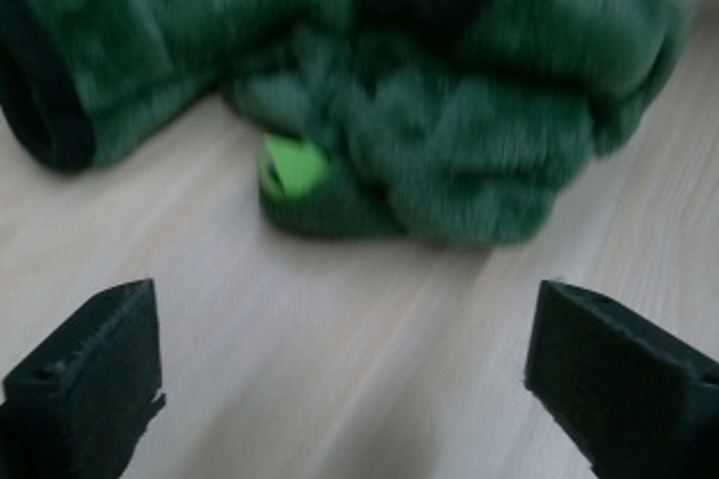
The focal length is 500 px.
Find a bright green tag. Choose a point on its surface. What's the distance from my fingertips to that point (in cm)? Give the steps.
Where the fingertips would meet: at (343, 311), depth ≈ 11.4 cm
Bright green tag: at (290, 170), depth ≈ 14.2 cm
Forward = object depth - fingertip depth = 14.2 - 11.4 = 2.8 cm
Right of the fingertips ≈ -1.3 cm
Down from the fingertips ≈ -3.8 cm
Distance = sqrt(forward^2 + right^2 + down^2) = sqrt(2.8^2 + (-1.3)^2 + (-3.8)^2) = 4.9 cm
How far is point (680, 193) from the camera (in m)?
0.168
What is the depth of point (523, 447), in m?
0.127
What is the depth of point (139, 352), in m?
0.085
